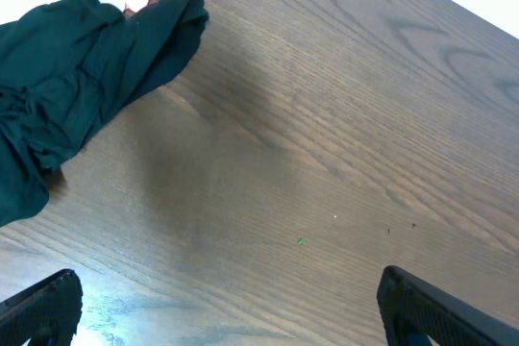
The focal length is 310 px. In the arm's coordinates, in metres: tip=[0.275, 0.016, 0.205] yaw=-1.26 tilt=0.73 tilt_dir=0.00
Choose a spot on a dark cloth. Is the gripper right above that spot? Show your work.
Dark cloth: pixel (25, 86)
Where the gripper would land: (161, 257)
Error right in the picture ≈ -0.121 m
Error up in the picture ≈ 0.134 m
Picture right, in the arm's axes = (cos(yaw), sin(yaw)) = (cos(-1.26), sin(-1.26)) = (0.306, -0.952)
Picture up, in the arm's axes = (-sin(yaw), cos(yaw)) = (0.952, 0.306)
Move = error right × picture right + error up × picture up = -0.121 × (0.306, -0.952) + 0.134 × (0.952, 0.306) = (0.091, 0.156) m
Target = tip + move = (0.275, 0.016) + (0.091, 0.156) = (0.366, 0.172) m
Length of the move = √(0.091² + 0.156²) = 0.181 m
Lined up (within 0.02 m)? 0.181 ≥ 0.02, so no
